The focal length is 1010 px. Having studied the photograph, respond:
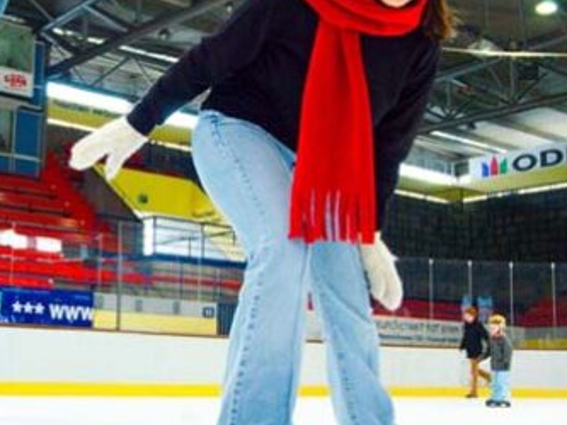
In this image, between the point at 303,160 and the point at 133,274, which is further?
the point at 133,274

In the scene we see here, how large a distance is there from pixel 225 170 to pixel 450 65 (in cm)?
1693

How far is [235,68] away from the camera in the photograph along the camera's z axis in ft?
6.27

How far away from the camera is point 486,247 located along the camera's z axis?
26.3 m

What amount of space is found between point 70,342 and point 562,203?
17417mm

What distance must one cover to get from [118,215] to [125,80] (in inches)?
117

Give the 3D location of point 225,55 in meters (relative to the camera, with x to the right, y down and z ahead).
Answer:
(-0.11, -0.30, 1.88)

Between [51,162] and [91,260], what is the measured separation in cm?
879

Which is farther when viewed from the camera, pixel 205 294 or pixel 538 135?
pixel 538 135

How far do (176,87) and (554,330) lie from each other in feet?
40.5

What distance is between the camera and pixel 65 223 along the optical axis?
15.3 m

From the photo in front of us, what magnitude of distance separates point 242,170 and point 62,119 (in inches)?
736

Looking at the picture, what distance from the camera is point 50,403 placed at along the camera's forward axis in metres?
7.06

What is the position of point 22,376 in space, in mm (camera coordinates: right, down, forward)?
(-2499, 1576, 9524)

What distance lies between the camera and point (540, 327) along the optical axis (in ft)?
44.4

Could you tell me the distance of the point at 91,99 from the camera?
20246 millimetres

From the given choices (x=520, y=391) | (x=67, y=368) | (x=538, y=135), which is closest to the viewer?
(x=67, y=368)

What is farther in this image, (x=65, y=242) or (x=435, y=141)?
(x=435, y=141)

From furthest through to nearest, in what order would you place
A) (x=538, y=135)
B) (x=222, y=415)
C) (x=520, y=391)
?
(x=538, y=135)
(x=520, y=391)
(x=222, y=415)

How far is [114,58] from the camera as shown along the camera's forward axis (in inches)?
761

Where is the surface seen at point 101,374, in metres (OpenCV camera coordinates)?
(-1.84, 1.64, 10.06)

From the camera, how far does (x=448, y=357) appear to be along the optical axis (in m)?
13.2

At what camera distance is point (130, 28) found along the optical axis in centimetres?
1558
